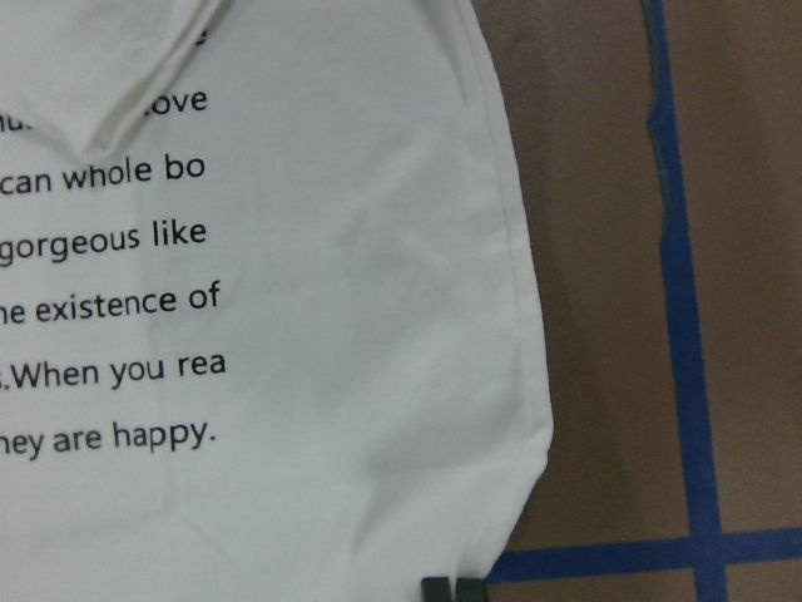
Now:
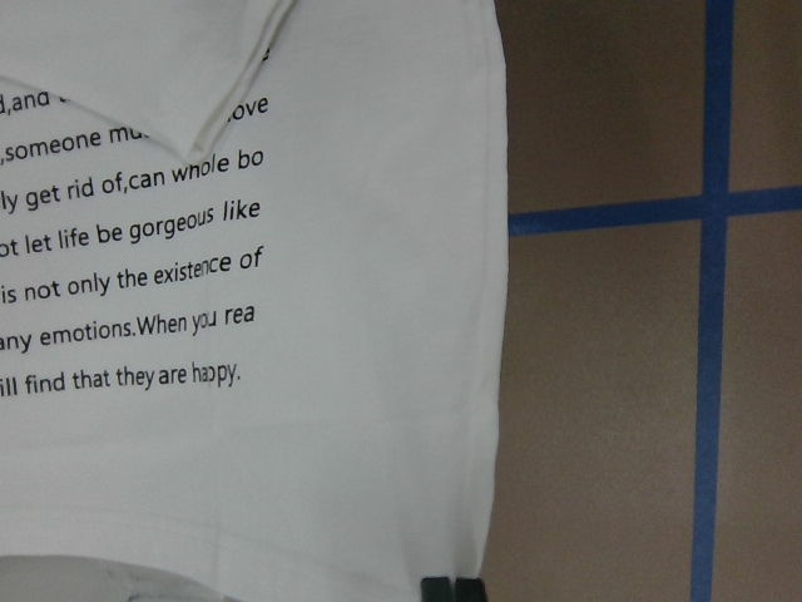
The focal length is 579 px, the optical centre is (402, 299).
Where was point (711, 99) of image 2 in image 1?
[686, 421]
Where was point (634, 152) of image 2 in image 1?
[602, 481]
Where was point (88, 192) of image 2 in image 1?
out of view
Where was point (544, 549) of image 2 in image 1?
out of view
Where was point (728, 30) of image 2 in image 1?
[695, 344]
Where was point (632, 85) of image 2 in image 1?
[591, 402]
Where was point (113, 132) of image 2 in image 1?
out of view
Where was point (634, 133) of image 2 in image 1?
[600, 458]
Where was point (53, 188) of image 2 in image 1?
out of view
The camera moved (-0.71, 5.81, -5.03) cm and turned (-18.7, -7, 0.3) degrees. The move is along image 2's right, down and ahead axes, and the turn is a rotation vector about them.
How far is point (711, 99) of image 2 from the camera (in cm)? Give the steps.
In image 1: (686, 421)
Lens distortion: small
Without the rotation = (686, 421) rotated by (18.7, 7, -0.3) degrees = (775, 230)
Disparity in y = 230 - 99 = 131 px
Pixels from centre = 230 - 299 = -69 px
Depth = (focal length * move down - pixels from centre * move ahead) / disparity = (579 * 5.81 - (-69) * (-5.03)) / 131 = (3363.99 - 347.07) / 131 = 3016.92 / 131 = 23.0 cm
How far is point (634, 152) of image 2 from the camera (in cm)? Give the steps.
In image 1: (602, 481)
Lens distortion: small
Without the rotation = (602, 481) rotated by (18.7, 7, -0.3) degrees = (674, 289)
Disparity in y = 289 - 152 = 137 px
Pixels from centre = 289 - 299 = -10 px
Depth = (focal length * move down - pixels from centre * move ahead) / disparity = (579 * 5.81 - (-10) * (-5.03)) / 137 = (3363.99 - 50.3) / 137 = 3313.69 / 137 = 24.2 cm
